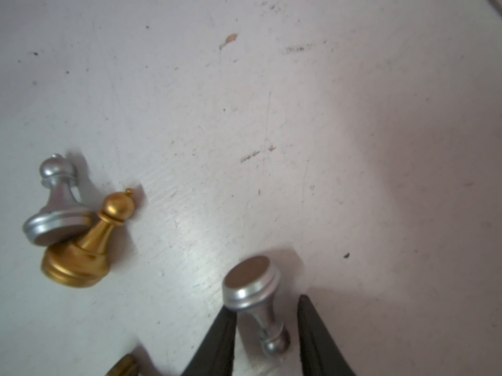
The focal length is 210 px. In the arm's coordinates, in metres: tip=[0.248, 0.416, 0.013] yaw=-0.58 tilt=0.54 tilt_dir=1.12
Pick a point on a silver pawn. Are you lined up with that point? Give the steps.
Silver pawn: pixel (254, 289)
Where the gripper would land: (269, 307)
Offset right in the image ~ -0.005 m
Offset up in the image ~ 0.013 m
Image right, in the arm's axes = (cos(yaw), sin(yaw)) = (cos(-0.58), sin(-0.58)) = (0.836, -0.548)
Image up, in the arm's axes = (-sin(yaw), cos(yaw)) = (0.548, 0.836)
Move = offset right * image right + offset up * image up = -0.005 * (0.836, -0.548) + 0.013 * (0.548, 0.836) = (0.003, 0.014) m
Target = tip + move = (0.248, 0.416) + (0.003, 0.014) = (0.251, 0.430) m
Distance to move = sqrt(0.003**2 + 0.014**2) = 0.014 m
Lined up (within 0.02 m)? 0.014 < 0.02, so yes
